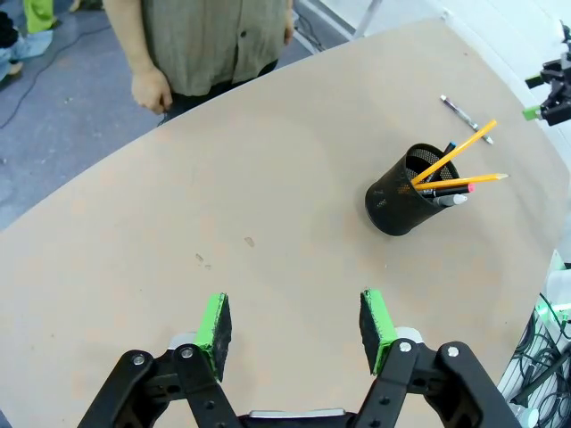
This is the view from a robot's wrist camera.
Camera-to-spot at (x=470, y=232) range, in inches? Digits only.
Answer: 17.6
Give me the range from the camera to the spot at (x=6, y=175). Answer in inches. Digits only.
Answer: 44.4
Measure how far the spot at (x=241, y=242) and the spot at (x=470, y=232) are from each other. Answer in inches. Digits only.
Answer: 13.8
In this picture, how far from the camera is the spot at (x=523, y=211), in inches? Digits only.
Answer: 19.8
Quick one: depth of the spot at (x=211, y=386), in inches? Digits only.
Answer: 3.6
The spot at (x=439, y=217) and the spot at (x=223, y=43): how much farther off is the second one, in inches? Digits only.
Answer: 4.2
Tell me the distance between the camera and the spot at (x=241, y=242). Answer in inches. Digits only.
Answer: 14.0
What is the Euclidean distance between the spot at (x=223, y=43) and the spot at (x=523, y=211), in inches? Digits only.
Answer: 26.0
